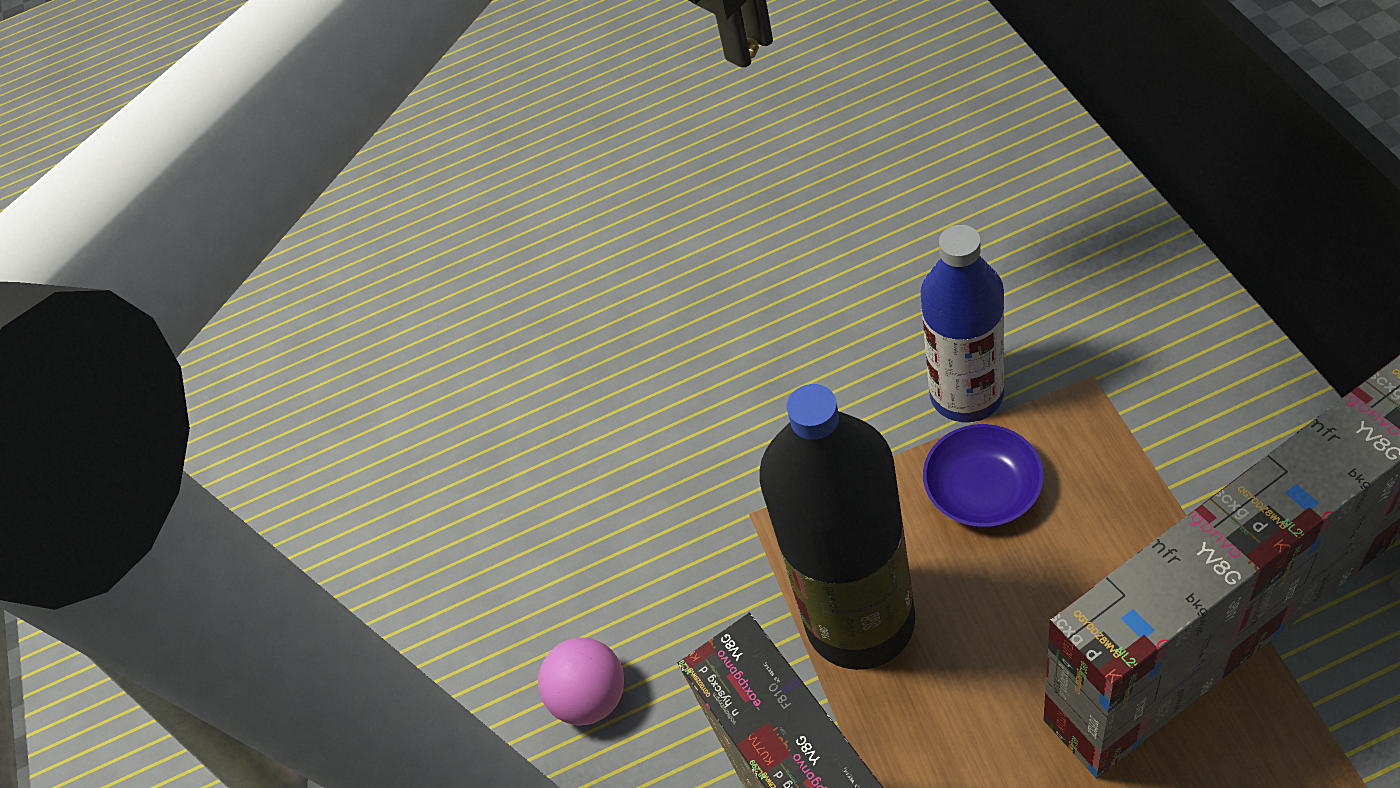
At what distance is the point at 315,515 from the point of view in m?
1.197

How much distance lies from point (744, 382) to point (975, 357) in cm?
23.1

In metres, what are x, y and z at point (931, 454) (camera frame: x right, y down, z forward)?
(0.191, 0.050, 1.083)

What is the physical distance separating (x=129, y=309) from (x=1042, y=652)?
2.691ft

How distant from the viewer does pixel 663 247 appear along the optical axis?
129.5cm

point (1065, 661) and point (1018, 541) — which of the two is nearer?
point (1065, 661)

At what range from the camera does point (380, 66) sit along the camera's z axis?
16.60 inches

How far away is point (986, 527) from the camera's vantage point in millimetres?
1062

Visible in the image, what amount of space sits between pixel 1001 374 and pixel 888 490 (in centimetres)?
29.8

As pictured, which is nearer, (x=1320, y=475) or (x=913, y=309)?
(x=1320, y=475)

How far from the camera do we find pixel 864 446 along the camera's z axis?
0.819 metres

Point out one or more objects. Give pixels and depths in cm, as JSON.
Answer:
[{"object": "bowl", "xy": [983, 475], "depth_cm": 108.3}, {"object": "bottle", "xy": [840, 531], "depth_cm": 82.8}]

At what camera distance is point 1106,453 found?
1.077 meters

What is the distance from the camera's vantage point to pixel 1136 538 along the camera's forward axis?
1032mm

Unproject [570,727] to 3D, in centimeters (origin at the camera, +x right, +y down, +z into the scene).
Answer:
(-10.2, 26.4, 103.6)

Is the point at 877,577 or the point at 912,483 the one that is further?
the point at 912,483

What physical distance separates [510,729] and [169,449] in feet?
2.494

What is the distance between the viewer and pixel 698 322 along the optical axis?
1.235 metres
